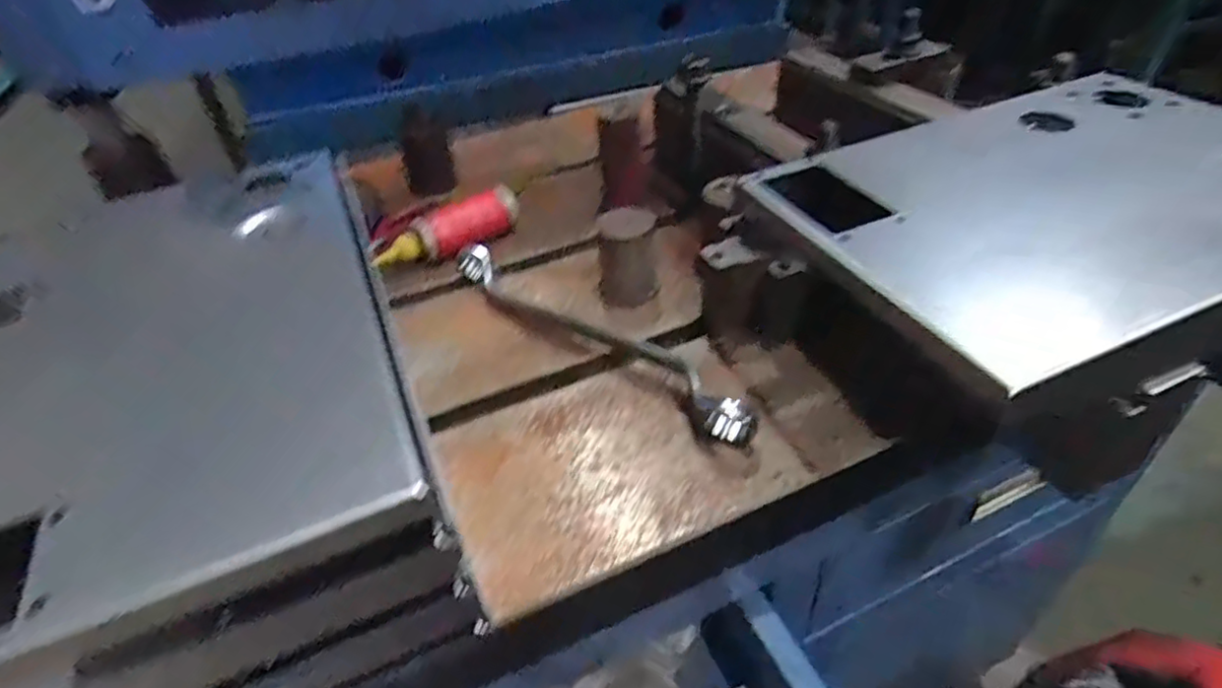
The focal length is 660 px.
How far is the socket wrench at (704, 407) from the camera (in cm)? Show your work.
Edges: (463, 248), (754, 437)
True span across the line of sight ≈ 25.1 cm
Span in pixels = √((754 - 463)² + (437 - 248)²) = 347 px
Distance = focal length × true span / span in pixels = 660 × 25.1 / 347 = 47.7 cm
